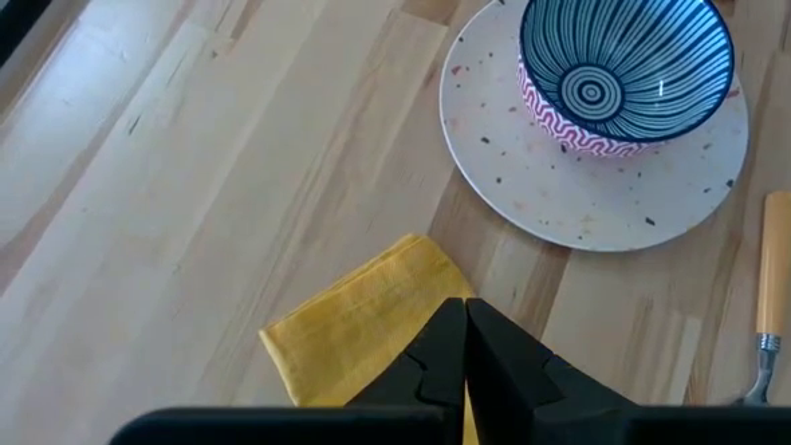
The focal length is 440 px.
- horizontal and vertical TCP correction for the blue-patterned bowl seen at x=626, y=66: Right: 11.9 cm / up: 7.0 cm.
- the orange handle seen at x=782, y=208 left/right of gripper: Right.
- depth reading for the blue-patterned bowl seen at x=626, y=66: 28.8 cm.
- jaw tips to the orange handle seen at x=782, y=208 forward along the approach axis: 17.4 cm.
